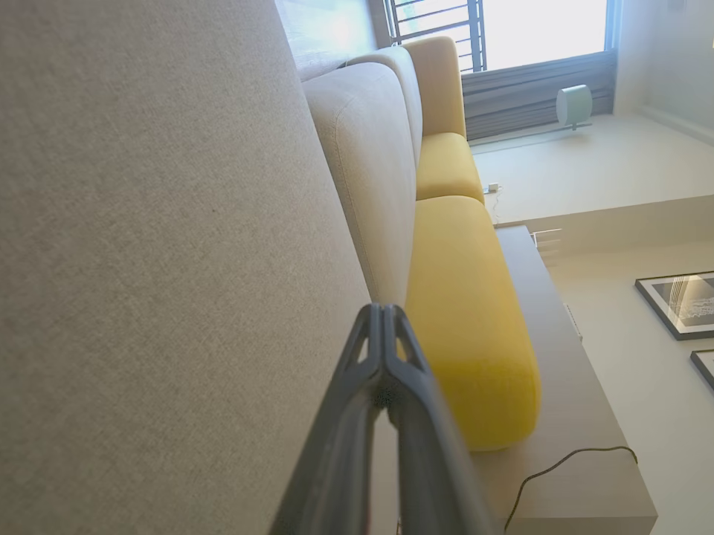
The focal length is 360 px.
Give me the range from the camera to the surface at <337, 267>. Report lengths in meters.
That's 0.388 meters.
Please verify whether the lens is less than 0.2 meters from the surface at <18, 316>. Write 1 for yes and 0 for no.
1
